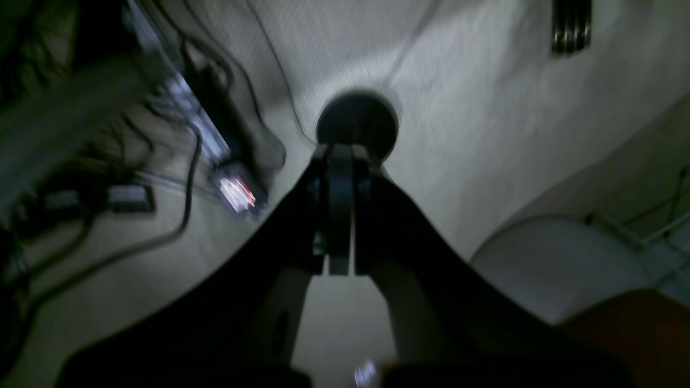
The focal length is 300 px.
nearest to cam (the dark round disc located at (357, 124)|point (557, 105)) - the dark round disc located at (357, 124)
camera depth of point (59, 323) - 90.5 centimeters
point (661, 51) camera range - 85.7 centimeters
distant one of point (551, 243), point (225, 240) - point (551, 243)
true distance point (551, 243) to the dark round disc located at (357, 124) - 83.6 centimeters
dist point (557, 105) to point (661, 51) - 34.7 centimeters
